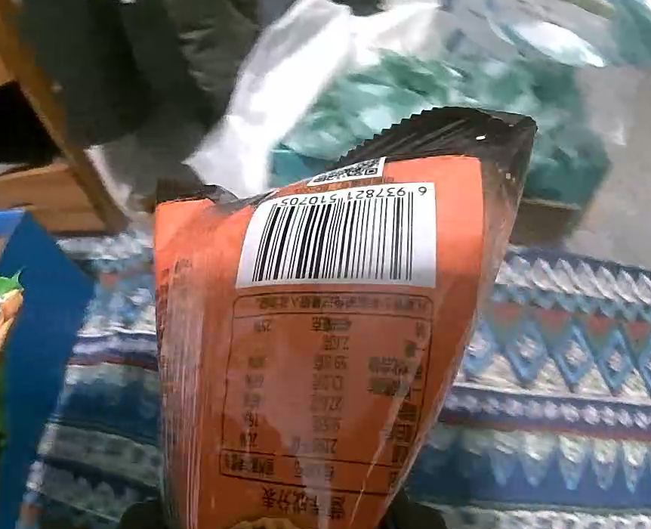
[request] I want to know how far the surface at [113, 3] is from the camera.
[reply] 0.458 m.
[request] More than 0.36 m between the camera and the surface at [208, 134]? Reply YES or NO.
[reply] YES.
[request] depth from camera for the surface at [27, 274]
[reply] 0.286 m.
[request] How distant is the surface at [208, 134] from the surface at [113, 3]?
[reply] 0.213 m.
